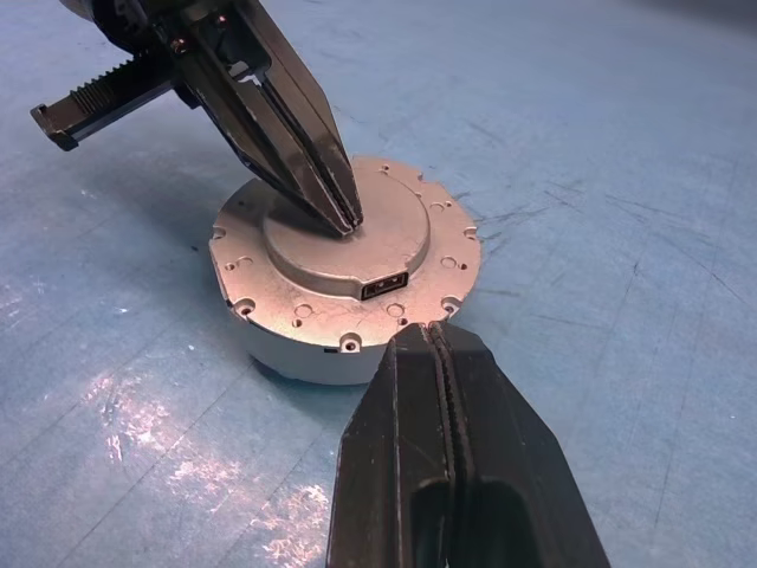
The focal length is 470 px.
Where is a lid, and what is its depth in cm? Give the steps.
Position in the image: (343, 244)
Edge pixels: (220, 284), (474, 229)
Size in pixels = √((474 − 220)² + (284 − 229)²) = 260 px
Physical size ≈ 9.3 cm
Distance = focal length × physical size ÷ size in pixels = 470 × 9.3 ÷ 260 = 16.8 cm
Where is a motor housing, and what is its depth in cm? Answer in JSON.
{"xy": [296, 354], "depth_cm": 14.5}
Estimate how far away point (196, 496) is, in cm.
14.4
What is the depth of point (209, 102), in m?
0.143
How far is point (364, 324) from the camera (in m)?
0.143
